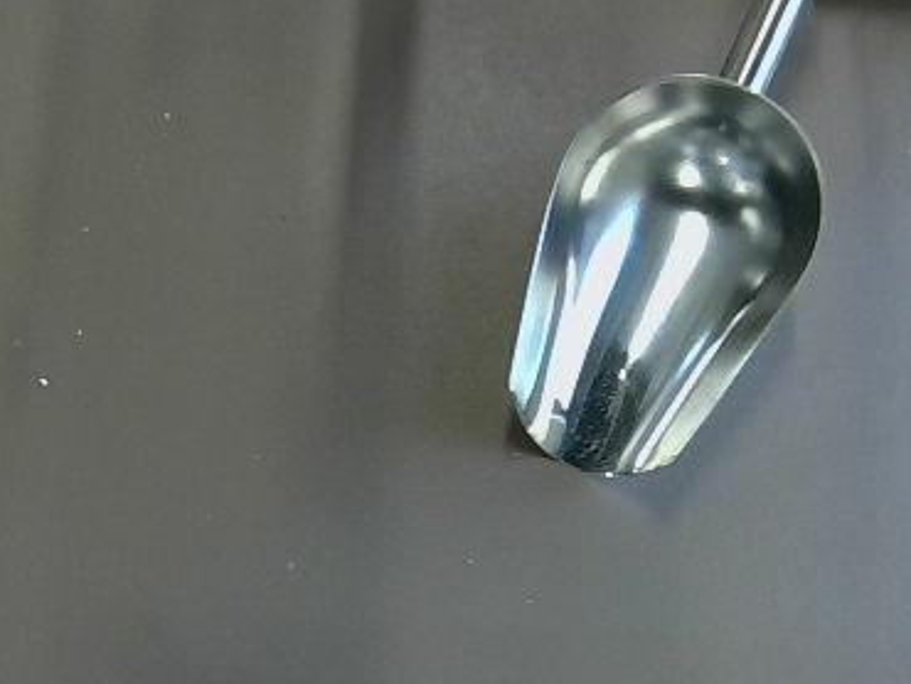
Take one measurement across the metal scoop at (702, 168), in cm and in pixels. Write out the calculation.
Actual size ≈ 9.0 cm
Endpoints: (578, 133), (820, 202)
Size in the image = sqrt((820 - 578)^2 + (202 - 133)^2) = 252 px
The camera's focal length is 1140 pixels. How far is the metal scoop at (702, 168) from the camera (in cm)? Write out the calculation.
Distance from the camera = focal length * actual size / size in the image = 1140 * 9.0 / 252 = 40.7 cm
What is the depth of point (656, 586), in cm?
42.1
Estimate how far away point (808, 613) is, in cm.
41.9
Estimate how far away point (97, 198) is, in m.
0.452
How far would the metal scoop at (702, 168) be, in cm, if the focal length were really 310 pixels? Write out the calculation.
Distance from the camera = focal length * actual size / size in the image = 310 * 9.0 / 252 = 11.1 cm
